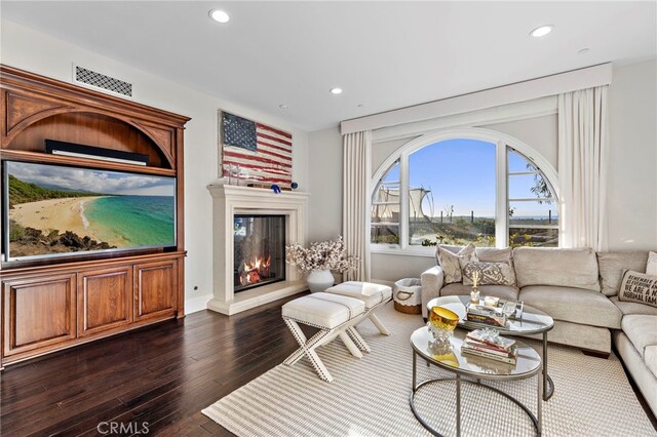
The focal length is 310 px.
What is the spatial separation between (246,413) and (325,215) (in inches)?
156

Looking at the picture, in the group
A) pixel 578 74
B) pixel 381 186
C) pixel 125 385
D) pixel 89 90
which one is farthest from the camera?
pixel 381 186

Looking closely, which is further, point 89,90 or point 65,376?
point 89,90

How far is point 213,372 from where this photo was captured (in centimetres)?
247

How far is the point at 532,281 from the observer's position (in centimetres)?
342

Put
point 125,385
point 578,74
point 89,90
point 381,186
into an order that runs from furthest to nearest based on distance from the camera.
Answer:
point 381,186, point 578,74, point 89,90, point 125,385

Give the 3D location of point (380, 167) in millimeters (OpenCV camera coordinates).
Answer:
(869, -852, 5117)

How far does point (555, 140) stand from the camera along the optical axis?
12.4 ft

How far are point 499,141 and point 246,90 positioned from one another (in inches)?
137

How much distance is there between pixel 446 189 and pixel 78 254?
4.65m

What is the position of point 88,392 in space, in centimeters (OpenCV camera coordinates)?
(-171, 124, 218)

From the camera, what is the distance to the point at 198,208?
4062 mm

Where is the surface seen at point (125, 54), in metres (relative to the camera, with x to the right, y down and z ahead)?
(-2.07, -1.67, 3.11)

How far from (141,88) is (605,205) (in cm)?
542

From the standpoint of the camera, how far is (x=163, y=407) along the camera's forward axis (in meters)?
2.01

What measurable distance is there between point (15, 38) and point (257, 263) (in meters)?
3.62

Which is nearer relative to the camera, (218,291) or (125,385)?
(125,385)

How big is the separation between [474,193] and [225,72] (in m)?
3.69

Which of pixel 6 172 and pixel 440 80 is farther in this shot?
pixel 440 80

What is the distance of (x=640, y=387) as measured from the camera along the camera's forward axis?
7.07 ft

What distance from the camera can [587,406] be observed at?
201 cm

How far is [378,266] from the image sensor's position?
5.14 meters

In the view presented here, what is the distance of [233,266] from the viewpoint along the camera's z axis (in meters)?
4.33
